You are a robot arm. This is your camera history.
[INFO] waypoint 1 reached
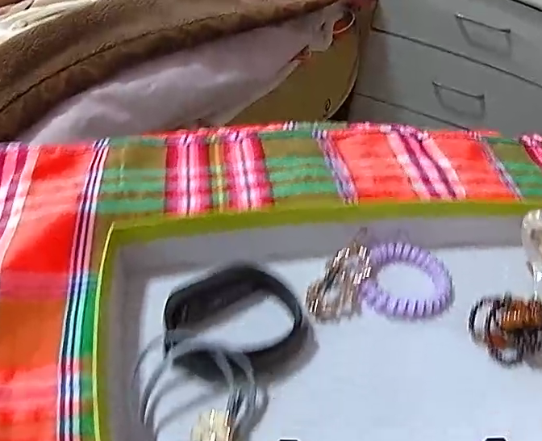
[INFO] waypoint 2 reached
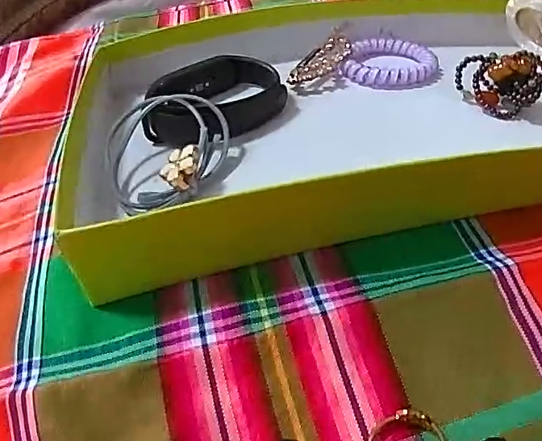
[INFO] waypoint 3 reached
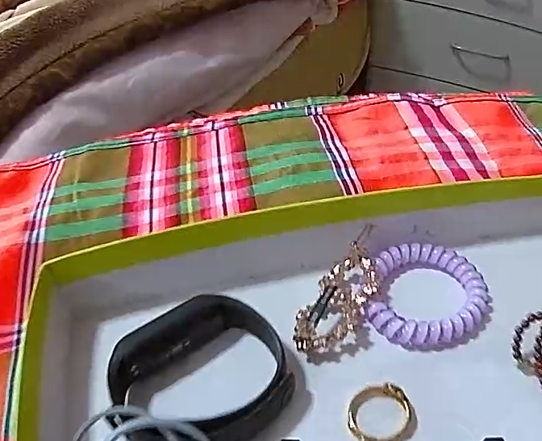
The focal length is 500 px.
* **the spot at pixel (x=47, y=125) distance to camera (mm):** 398
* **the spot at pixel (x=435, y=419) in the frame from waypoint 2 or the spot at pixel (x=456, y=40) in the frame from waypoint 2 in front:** spot at pixel (x=435, y=419) in the frame from waypoint 2
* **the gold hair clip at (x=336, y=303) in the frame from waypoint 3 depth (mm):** 183
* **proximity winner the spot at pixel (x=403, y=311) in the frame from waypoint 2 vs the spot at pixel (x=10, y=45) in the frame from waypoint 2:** spot at pixel (x=403, y=311) in the frame from waypoint 2
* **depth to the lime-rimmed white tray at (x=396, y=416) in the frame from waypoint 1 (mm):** 195
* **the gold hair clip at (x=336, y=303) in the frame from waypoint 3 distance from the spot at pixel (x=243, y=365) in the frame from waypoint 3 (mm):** 42
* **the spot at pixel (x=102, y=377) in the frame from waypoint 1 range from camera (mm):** 177
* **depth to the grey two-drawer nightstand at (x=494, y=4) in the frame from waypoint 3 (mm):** 706
